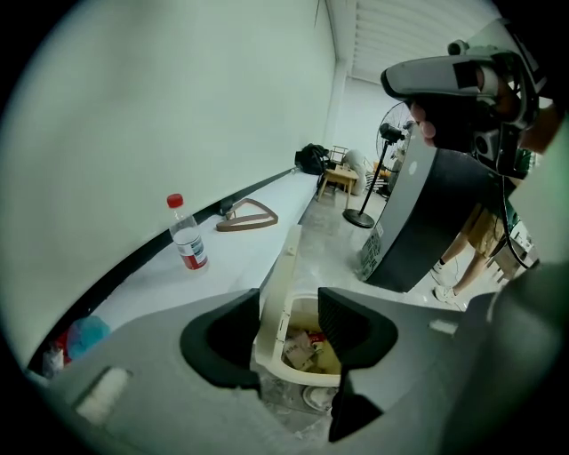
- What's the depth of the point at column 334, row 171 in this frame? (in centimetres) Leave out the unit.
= 159.6
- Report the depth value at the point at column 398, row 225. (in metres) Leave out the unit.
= 0.589
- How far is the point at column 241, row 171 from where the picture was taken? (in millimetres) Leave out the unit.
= 528
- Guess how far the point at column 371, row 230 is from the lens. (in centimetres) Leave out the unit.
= 134.9
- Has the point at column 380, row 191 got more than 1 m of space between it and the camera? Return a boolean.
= True
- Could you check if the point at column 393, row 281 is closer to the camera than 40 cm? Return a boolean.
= False
